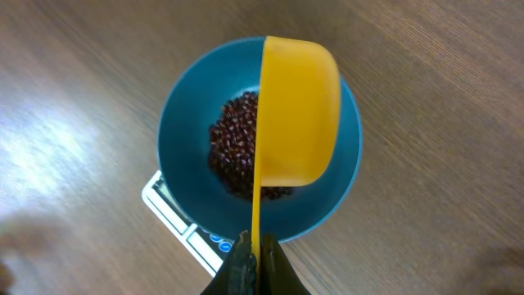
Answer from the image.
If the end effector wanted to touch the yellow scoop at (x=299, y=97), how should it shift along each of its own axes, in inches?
0.6 in right, 1.8 in up and 1.1 in forward
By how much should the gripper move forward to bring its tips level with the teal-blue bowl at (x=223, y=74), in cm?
19.0 cm
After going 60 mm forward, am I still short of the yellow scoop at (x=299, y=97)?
no
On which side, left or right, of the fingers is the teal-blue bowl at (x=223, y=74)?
left
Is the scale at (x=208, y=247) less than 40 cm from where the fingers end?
yes
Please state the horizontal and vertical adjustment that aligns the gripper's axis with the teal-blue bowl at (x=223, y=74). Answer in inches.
1.4 in left and 1.1 in up
